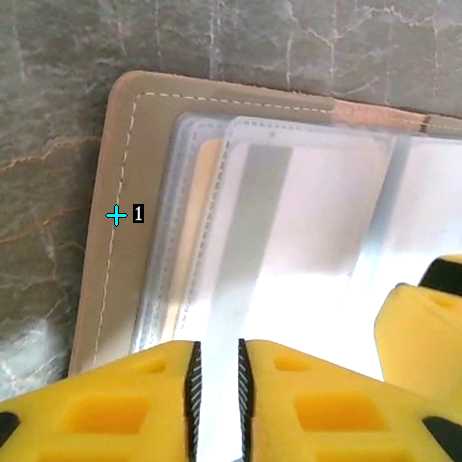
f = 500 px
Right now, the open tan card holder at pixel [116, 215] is three centimetres from the gripper tips.
